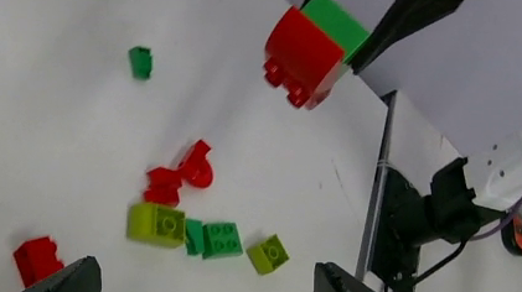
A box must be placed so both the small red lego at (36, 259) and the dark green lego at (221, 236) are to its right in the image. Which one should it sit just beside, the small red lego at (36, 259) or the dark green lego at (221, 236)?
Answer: the small red lego
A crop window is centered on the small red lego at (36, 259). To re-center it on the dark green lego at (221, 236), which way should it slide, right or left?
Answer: right
